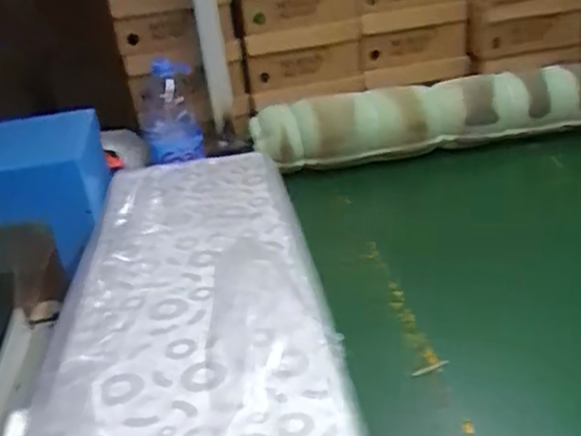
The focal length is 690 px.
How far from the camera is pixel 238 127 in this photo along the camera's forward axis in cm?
141.7

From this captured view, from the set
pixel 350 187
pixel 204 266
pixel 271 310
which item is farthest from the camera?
pixel 350 187

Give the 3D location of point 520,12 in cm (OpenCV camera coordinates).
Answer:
(61.8, -55.2, 182.2)

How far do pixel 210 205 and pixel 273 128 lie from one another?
33.7cm

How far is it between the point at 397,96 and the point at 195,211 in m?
0.511

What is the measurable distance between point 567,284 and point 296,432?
0.680 metres

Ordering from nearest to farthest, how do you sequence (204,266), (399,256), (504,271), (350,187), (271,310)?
(271,310), (204,266), (504,271), (399,256), (350,187)

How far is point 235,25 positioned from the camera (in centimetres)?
136.5

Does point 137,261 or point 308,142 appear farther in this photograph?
point 308,142

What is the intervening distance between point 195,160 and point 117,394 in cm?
66.2

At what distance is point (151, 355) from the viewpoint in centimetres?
76.9

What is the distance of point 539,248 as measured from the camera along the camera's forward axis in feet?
3.852

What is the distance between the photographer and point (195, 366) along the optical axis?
73.7cm

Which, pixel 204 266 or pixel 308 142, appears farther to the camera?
pixel 308 142

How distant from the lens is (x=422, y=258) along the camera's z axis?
1229 mm

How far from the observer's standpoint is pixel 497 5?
185.1 centimetres

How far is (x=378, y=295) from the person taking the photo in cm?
98.0

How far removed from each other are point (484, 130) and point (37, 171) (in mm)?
898

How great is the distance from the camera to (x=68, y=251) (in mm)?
1135

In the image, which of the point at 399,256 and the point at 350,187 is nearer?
the point at 399,256

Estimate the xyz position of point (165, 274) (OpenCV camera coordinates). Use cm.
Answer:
(-16.8, 7.5, 92.8)

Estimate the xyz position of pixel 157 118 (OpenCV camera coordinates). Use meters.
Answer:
(-0.247, -0.184, 1.280)

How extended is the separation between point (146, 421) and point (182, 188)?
597mm
